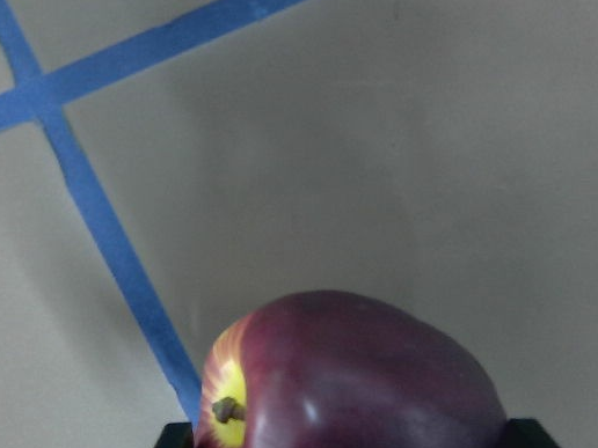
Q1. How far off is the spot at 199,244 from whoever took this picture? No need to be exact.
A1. 17 centimetres.

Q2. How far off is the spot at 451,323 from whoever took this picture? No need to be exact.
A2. 18 centimetres.

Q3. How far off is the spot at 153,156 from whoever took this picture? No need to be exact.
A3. 16 centimetres.

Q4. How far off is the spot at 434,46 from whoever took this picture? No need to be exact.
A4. 16 centimetres.

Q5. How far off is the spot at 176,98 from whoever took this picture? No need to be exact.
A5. 16 centimetres.

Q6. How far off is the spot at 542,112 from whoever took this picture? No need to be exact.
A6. 17 centimetres.

